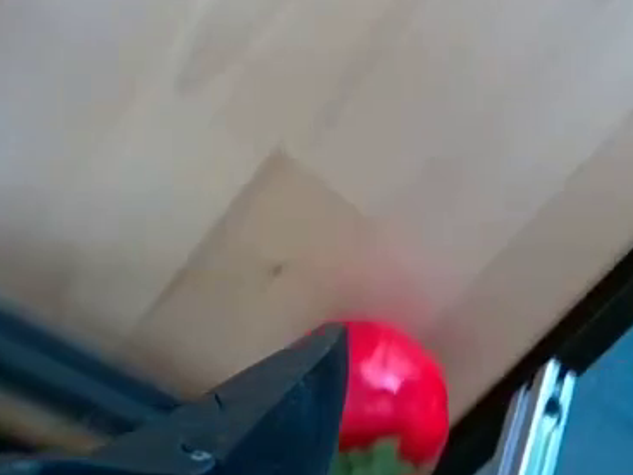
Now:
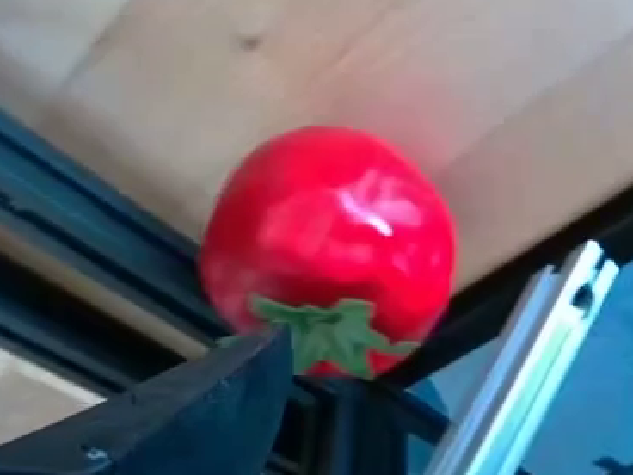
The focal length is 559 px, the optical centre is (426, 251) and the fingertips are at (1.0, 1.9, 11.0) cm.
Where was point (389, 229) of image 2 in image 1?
[397, 388]
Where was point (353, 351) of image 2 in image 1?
out of view
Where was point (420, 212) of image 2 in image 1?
[419, 368]
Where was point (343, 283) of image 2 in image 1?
[374, 430]
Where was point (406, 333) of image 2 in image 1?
[425, 458]
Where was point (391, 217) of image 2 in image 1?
[399, 376]
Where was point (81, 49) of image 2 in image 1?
[154, 296]
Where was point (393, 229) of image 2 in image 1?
[400, 387]
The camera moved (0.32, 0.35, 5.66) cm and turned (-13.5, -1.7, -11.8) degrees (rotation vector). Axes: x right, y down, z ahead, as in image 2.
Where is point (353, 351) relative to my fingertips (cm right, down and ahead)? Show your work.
Same point in image 1: out of view, so can't triangulate
Depth ≈ 15.4 cm
Right of the camera = (x - centre x) * depth / focal length = (353 - 426) * 15.4 / 559 = -2.0 cm
Down from the camera = (y - centre y) * depth / focal length = (351 - 251) * 15.4 / 559 = 2.8 cm
Offset = (right, down, depth) - fingertips = (-2.0, 2.8, 15.4) - (1.0, 1.9, 11.0) = (-3.0, 0.9, 4.4) cm
Would the fingertips close on that exact spot? no
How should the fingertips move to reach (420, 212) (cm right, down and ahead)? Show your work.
Same point in image 1: (419, 368)
Lens distortion: small
Corrected for the turn = (419, 368) rotated by (13.5, 1.7, 11.8) degrees = (426, 233)
Shift in y = 233 - 212 = 21 px
Pixels from centre = 233 - 251 = -18 px
Depth = (focal length * move down - pixels from centre * move ahead) / shift = (559 * 0.35 - (-18) * 5.66) / 21 = (195.65 - (-101.88)) / 21 = 297.53 / 21 = 14.2 cm
Right of the camera = (x - centre x) * depth / focal length = (420 - 426) * 14.2 / 559 = -0.2 cm
Down from the camera = (y - centre y) * depth / focal length = (212 - 251) * 14.2 / 559 = -1.0 cm
Offset = (right, down, depth) - fingertips = (-0.2, -1.0, 14.2) - (1.0, 1.9, 11.0) = (-1.2, -2.9, 3.2) cm
Would the fingertips close on that exact spot? no
